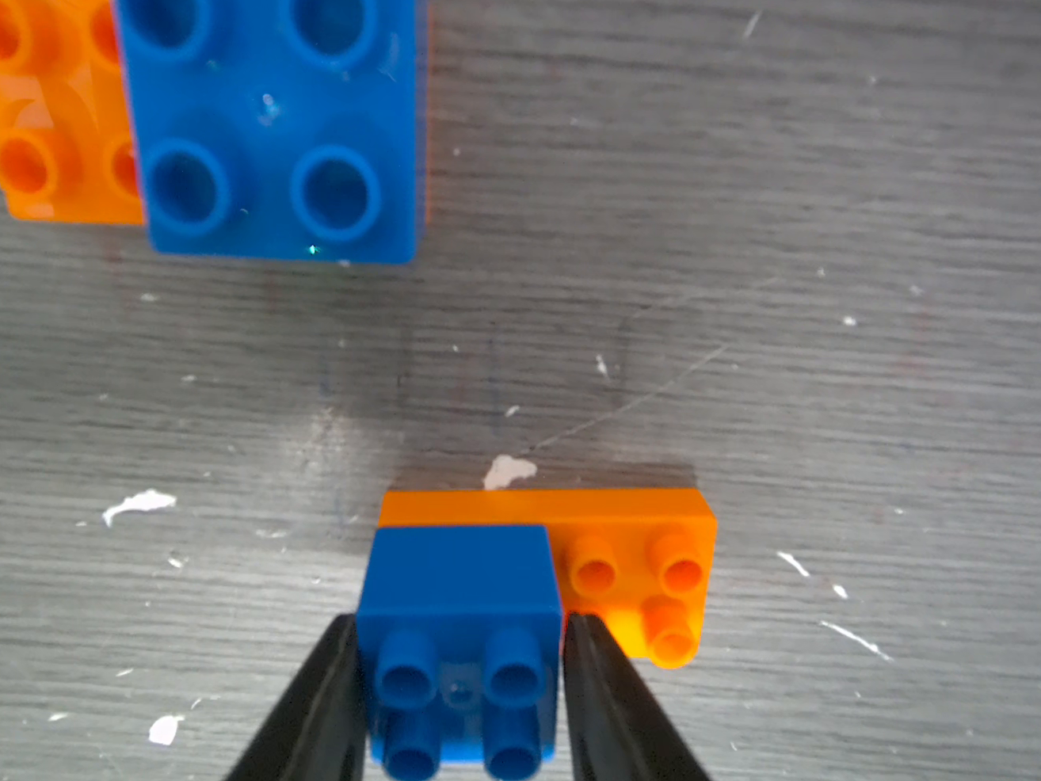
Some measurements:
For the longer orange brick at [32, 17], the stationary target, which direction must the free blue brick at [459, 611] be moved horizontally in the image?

Left

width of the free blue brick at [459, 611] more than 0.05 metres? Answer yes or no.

No

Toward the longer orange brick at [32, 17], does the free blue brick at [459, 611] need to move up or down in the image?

Up

